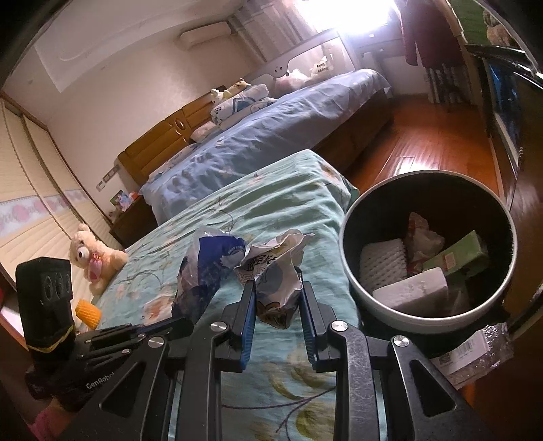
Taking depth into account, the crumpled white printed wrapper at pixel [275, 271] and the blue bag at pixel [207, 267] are 3.6 in apart.
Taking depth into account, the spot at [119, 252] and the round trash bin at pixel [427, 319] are 28.2 in apart.
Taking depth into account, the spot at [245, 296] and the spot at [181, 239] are 13.6 in apart.
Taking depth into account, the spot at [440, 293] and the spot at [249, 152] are 26.9 in apart.
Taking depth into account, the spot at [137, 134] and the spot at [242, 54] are 80.5 in apart.
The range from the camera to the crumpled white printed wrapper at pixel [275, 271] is 4.3 in.
